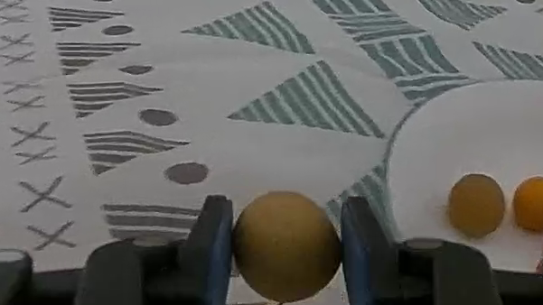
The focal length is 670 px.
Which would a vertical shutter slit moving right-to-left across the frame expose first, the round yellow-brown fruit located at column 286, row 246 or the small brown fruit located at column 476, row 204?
The small brown fruit.
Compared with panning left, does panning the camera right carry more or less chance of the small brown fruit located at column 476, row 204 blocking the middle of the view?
More.
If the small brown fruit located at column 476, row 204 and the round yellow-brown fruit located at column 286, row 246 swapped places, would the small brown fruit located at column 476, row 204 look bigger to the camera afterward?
Yes.
